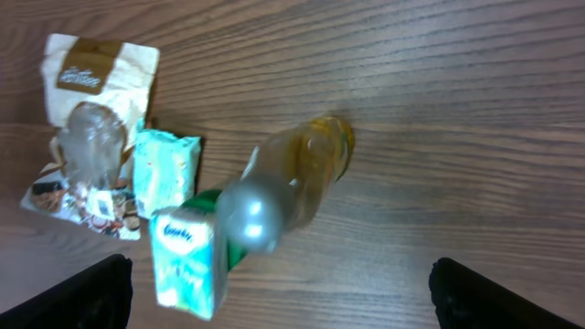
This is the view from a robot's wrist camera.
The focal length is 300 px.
Should the camera swing right or left to carry the tan Pantree snack bag at [98, 72] away from the centre of the view?
(A) left
(B) right
Answer:
(B)
To slide the tan Pantree snack bag at [98, 72] toward the centre of the photo, which side of it should you push on, left or right?
(A) right
(B) left
Answer:
(B)
